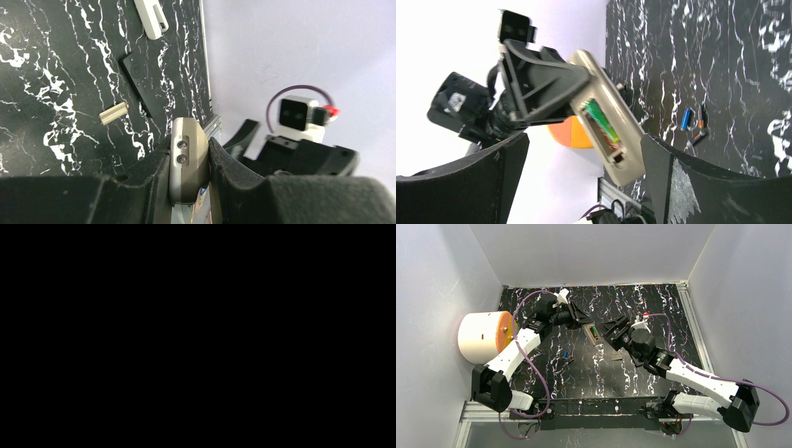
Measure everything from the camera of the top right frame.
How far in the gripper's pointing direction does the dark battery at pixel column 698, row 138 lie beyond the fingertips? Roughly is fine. 12 cm
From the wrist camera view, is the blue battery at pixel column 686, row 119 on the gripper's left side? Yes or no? No
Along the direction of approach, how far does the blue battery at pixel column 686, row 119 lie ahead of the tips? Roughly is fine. 16 cm
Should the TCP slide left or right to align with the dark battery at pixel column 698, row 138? Right
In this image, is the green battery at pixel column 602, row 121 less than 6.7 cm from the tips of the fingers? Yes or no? Yes
